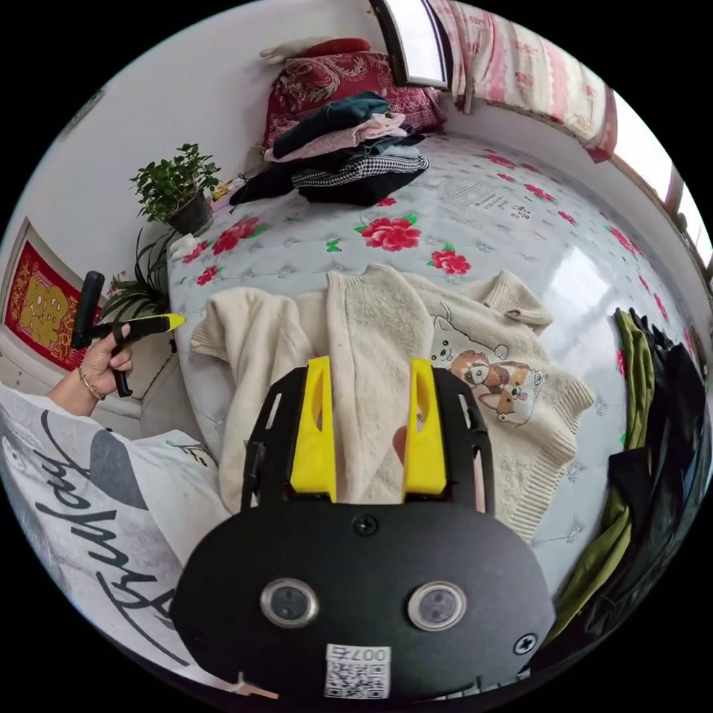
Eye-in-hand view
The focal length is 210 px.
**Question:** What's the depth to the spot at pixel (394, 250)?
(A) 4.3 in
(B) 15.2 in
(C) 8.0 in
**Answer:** (B) 15.2 in

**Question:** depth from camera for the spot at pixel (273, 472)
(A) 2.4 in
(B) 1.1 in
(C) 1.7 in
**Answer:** (A) 2.4 in

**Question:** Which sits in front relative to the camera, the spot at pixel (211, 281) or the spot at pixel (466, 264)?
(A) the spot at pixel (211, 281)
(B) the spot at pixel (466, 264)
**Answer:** (B) the spot at pixel (466, 264)

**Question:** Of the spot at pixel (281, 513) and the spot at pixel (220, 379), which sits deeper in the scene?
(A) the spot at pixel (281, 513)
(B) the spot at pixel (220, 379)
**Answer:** (B) the spot at pixel (220, 379)

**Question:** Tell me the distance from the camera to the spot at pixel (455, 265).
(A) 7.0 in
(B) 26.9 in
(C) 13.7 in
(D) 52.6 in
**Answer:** (C) 13.7 in

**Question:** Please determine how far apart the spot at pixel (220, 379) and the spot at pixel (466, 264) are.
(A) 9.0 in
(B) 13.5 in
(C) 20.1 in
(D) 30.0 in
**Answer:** (C) 20.1 in

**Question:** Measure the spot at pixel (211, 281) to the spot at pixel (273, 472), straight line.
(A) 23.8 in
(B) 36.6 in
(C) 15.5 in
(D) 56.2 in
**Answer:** (A) 23.8 in

